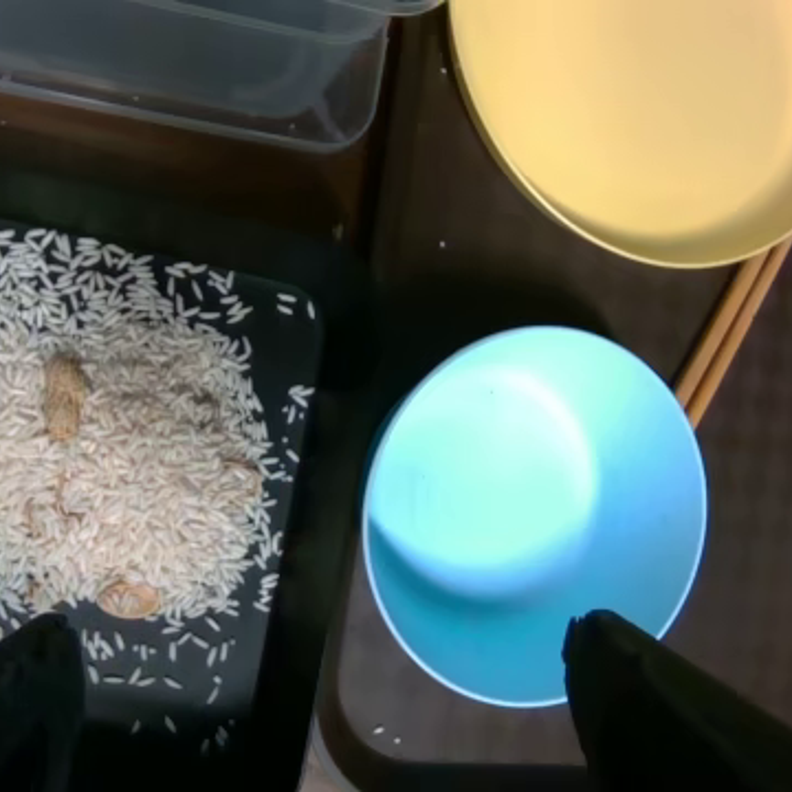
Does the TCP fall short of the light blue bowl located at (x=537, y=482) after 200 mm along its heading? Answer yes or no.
no
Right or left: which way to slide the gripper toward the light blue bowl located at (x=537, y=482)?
right
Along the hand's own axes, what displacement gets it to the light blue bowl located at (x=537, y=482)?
82 mm right, 74 mm down and 155 mm forward
